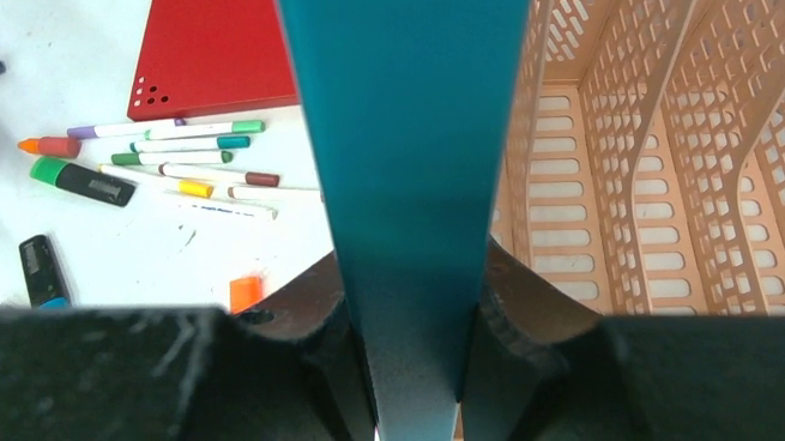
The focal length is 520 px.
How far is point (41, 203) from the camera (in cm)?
51.6
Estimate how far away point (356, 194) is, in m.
0.064
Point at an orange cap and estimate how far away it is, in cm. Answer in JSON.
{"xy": [245, 288], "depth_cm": 45.6}
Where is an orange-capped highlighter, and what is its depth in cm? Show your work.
Pixel: (43, 146)
Edges: (18, 147), (80, 147)
Apparent span = 80 - 18 = 62 px
Real span ~ 6.3 cm
Distance from the camera = focal length * real span / apparent span = 520 * 6.3 / 62 = 52.8 cm
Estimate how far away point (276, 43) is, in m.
0.563
